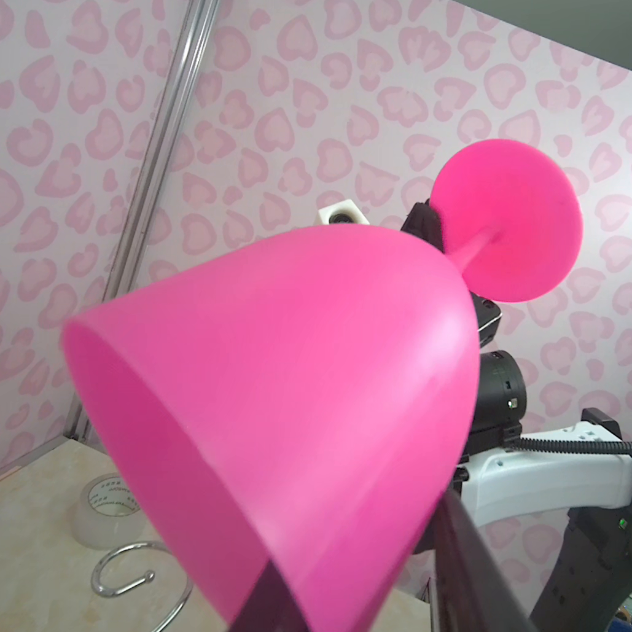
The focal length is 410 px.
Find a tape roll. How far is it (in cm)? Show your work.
Pixel: (108, 516)
Edge pixels: (84, 486), (121, 544)
Span in pixels = √((121 - 84)² + (544 - 486)²) = 69 px
True span ≈ 9.8 cm
Distance = focal length × true span / span in pixels = 410 × 9.8 / 69 = 58.2 cm
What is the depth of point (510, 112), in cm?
72.6
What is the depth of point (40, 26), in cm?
49.0
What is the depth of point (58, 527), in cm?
58.7
